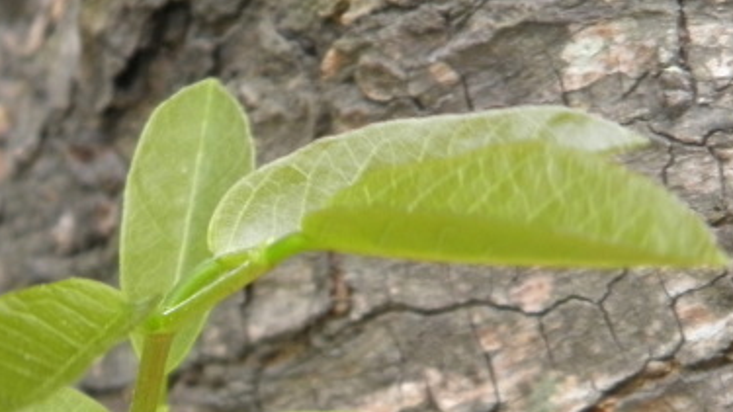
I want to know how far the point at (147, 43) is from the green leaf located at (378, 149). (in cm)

10.4 centimeters

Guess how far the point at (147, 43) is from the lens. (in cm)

31.3 centimeters

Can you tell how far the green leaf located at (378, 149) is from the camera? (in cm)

21.4 centimeters

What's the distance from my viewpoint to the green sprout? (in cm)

21.2 centimeters

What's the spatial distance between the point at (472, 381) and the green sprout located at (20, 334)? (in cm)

8.8 centimeters

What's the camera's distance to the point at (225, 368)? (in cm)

31.0 centimeters

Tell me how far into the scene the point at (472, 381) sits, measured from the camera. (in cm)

28.3 centimeters

